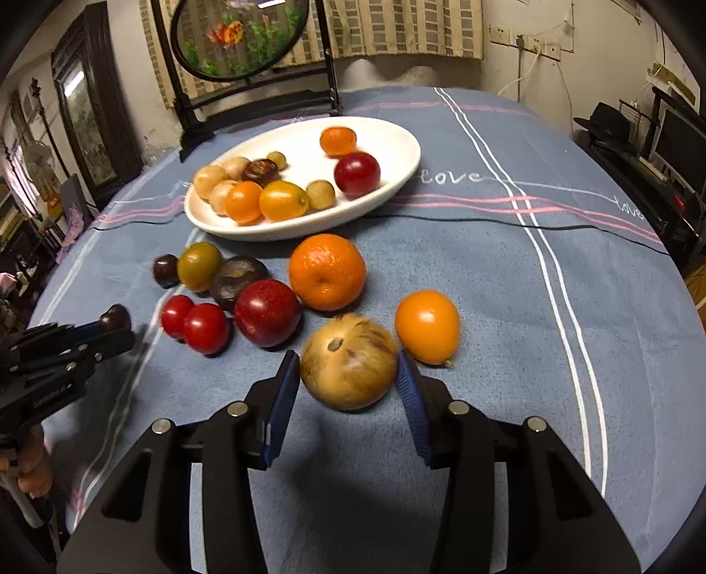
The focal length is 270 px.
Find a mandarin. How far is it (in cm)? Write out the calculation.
Pixel: (327, 272)
Edge pixels: (305, 239), (348, 305)
Span in pixels = sqrt((348 - 305)**2 + (305 - 239)**2) = 79 px
True span ~ 4.5 cm
Distance from the camera = focal length * true span / span in pixels = 270 * 4.5 / 79 = 15.4 cm
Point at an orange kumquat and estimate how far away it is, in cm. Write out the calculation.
Pixel: (426, 326)
Edge pixels: (427, 289), (427, 364)
Span in pixels = 364 - 289 = 75 px
True span ~ 3.7 cm
Distance from the camera = focal length * true span / span in pixels = 270 * 3.7 / 75 = 13.3 cm
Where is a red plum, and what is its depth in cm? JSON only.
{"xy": [267, 312], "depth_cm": 13.8}
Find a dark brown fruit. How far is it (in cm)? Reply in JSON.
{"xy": [236, 275], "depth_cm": 17.4}
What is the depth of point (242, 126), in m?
0.505
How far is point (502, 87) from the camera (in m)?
0.752
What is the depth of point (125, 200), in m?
0.370
